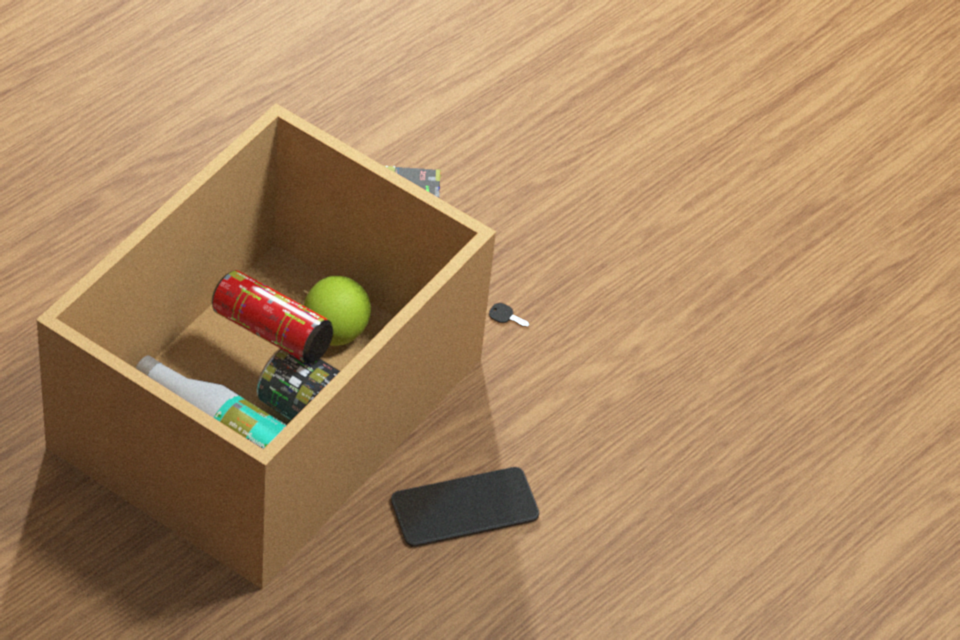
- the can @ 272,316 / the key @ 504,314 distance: 0.31 m.
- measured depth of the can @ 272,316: 3.10 m.
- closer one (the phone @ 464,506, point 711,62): The phone @ 464,506.
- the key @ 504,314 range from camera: 3.28 m.
